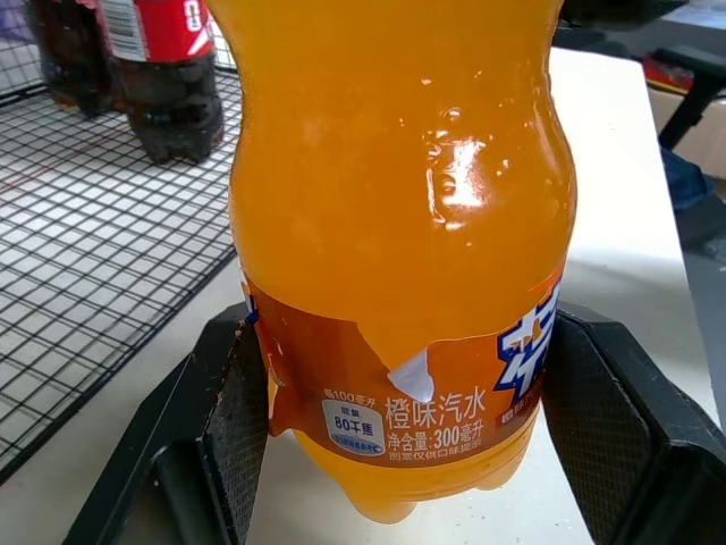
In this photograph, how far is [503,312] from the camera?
6.6cm

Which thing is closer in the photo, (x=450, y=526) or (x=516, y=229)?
(x=516, y=229)

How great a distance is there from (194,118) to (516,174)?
0.265m

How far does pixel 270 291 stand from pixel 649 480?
0.060 metres

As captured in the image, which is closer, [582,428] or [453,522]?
[582,428]

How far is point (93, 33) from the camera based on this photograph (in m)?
0.297

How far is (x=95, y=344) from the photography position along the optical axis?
187 mm

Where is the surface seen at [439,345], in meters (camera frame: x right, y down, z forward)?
(0.011, 0.010, 0.066)

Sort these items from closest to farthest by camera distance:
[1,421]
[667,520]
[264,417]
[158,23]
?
1. [667,520]
2. [264,417]
3. [1,421]
4. [158,23]

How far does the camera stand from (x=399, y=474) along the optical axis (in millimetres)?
82

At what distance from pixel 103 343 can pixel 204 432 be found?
0.510ft

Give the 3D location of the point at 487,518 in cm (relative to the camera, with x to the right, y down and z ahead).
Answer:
(3.7, 7.4, 13.5)

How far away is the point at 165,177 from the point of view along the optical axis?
11.29 inches

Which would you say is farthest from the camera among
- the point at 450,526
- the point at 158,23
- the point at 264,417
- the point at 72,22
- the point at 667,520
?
the point at 72,22

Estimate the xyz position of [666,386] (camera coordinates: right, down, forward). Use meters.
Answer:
(0.044, 0.016, 0.064)

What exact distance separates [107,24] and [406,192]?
0.865ft

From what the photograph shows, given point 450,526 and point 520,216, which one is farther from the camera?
point 450,526

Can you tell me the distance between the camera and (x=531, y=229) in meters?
0.065

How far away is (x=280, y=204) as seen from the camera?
0.212 ft

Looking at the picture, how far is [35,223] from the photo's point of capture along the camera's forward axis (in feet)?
0.798

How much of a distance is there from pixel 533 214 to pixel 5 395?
198 millimetres

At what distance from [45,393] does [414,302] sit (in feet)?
0.563

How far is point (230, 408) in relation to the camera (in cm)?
7.0
